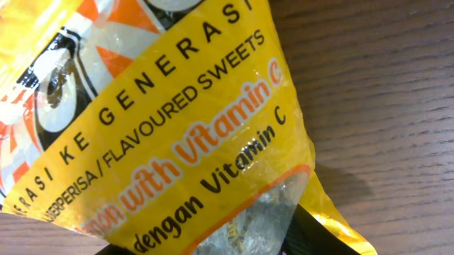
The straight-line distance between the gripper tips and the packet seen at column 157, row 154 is 2.1 in.
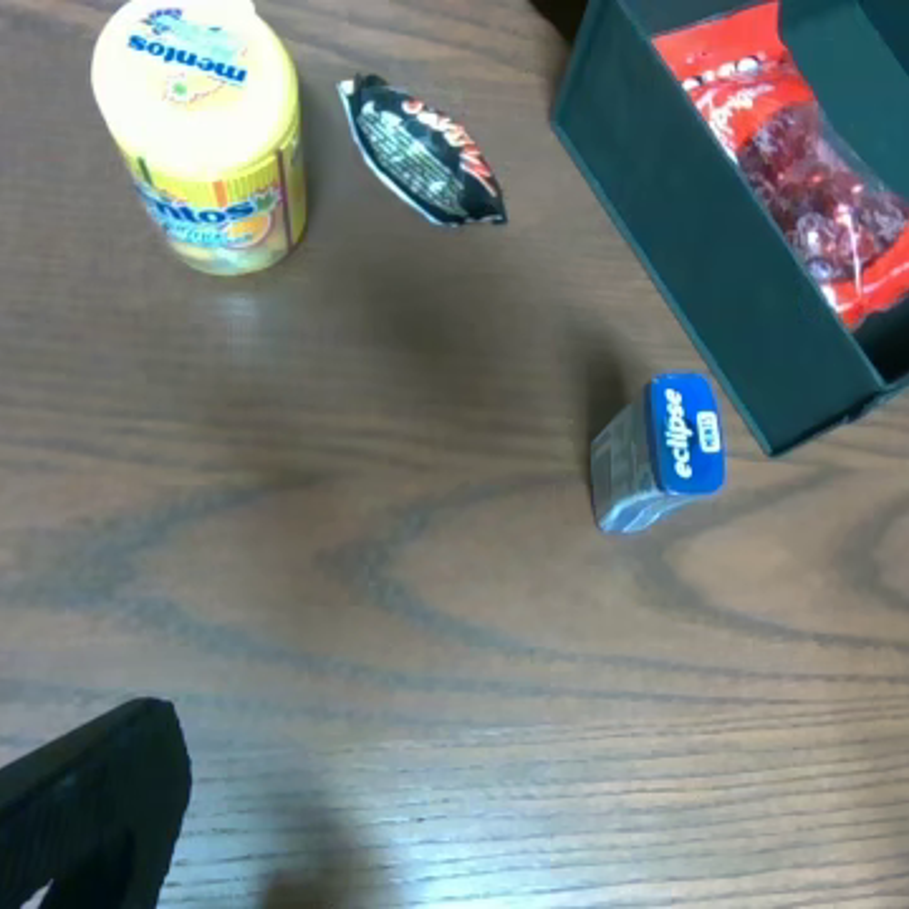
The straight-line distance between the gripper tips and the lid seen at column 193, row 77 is 8.7 in.
